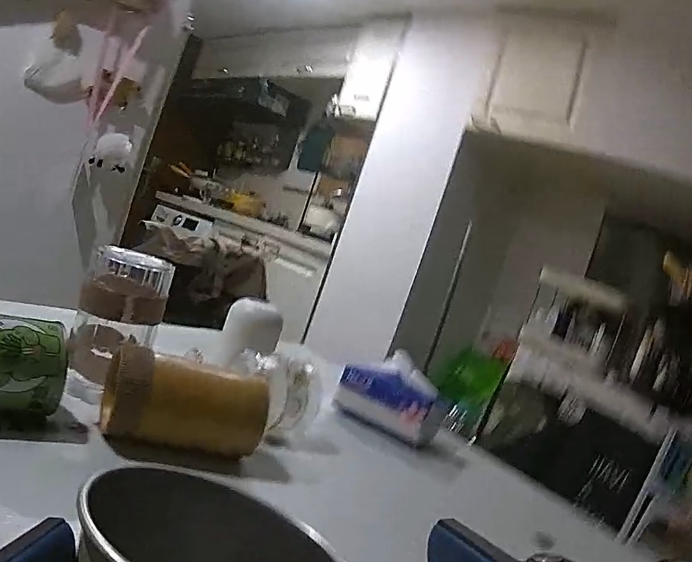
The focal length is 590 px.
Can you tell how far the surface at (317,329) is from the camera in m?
2.25 meters
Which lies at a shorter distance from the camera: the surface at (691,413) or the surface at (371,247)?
the surface at (691,413)
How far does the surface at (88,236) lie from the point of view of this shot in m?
1.26 meters
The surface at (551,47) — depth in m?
1.76 meters
